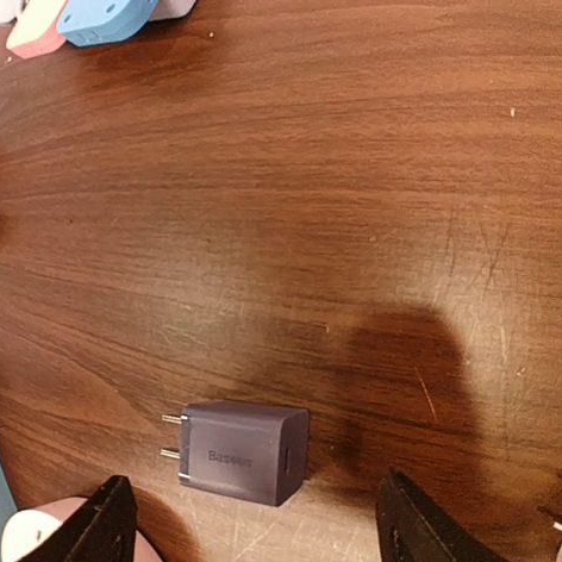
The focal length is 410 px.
**Need the left-right offset of the grey charger wrt the fingertips.**
left 0.4 centimetres

**how much further does the gripper need to advance to be level with the grey charger**
1.7 centimetres

